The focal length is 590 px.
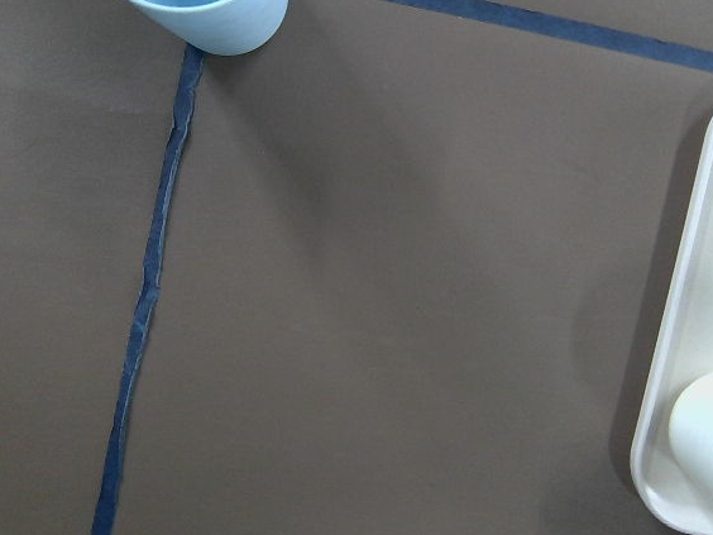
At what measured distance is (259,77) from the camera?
27.7 centimetres

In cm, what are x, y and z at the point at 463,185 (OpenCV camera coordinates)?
(5.1, -4.0, 28.2)

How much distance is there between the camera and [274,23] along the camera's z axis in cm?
26.1

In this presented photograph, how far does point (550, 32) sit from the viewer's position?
0.918ft

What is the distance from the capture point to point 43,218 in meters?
0.277

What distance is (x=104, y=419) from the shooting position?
0.282m

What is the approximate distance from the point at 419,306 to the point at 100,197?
0.160m

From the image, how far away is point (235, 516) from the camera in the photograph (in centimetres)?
28.5

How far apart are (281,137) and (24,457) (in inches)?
7.72

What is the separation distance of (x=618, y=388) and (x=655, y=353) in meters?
0.025

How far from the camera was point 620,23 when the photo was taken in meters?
0.281

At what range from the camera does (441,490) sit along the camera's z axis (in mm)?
289

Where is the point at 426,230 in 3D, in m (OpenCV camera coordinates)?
(0.034, -0.018, 0.283)

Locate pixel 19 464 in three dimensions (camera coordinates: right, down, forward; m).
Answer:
(-0.161, 0.094, 0.281)

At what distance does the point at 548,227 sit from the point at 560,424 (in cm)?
9.7

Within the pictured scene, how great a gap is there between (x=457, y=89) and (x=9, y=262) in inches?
8.95

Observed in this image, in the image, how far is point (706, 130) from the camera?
281 mm

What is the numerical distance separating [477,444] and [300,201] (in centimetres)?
14.6
